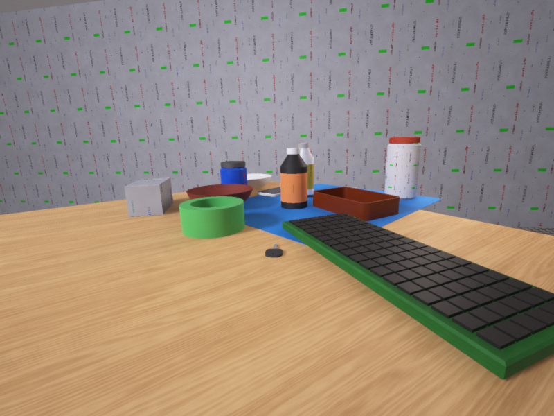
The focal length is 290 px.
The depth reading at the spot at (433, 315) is 0.233 m.
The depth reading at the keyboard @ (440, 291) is 0.262 m.
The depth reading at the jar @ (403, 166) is 0.683 m.
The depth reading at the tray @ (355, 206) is 0.548 m.
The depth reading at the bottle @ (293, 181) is 0.627 m.
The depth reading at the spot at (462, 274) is 0.293 m.
